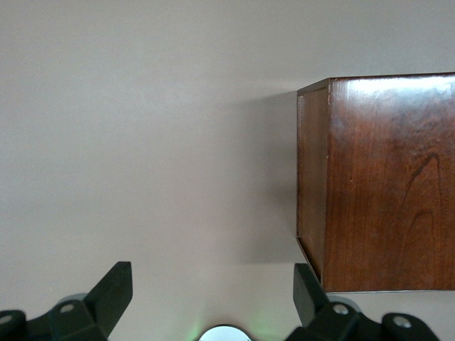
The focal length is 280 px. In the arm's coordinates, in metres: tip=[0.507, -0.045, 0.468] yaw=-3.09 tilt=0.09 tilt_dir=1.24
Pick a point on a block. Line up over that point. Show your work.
Block: at (377, 134)
Where the gripper would land: (231, 166)
Offset right in the picture ≈ 0.220 m
Offset up in the picture ≈ 0.073 m
Picture right, in the arm's axes = (cos(yaw), sin(yaw)) = (cos(-3.09), sin(-3.09)) = (-0.999, -0.052)
Picture up, in the arm's axes = (-sin(yaw), cos(yaw)) = (0.052, -0.999)
Move = offset right · picture right + offset up · picture up = 0.220 · (-0.999, -0.052) + 0.073 · (0.052, -0.999) = (-0.216, -0.084) m
Goal = tip + move = (0.507, -0.045) + (-0.216, -0.084) = (0.291, -0.129) m
Distance to move = √((-0.216)² + (-0.084)²) = 0.232 m
Already lined up (within 0.02 m)? 0.232 ≥ 0.02, so no
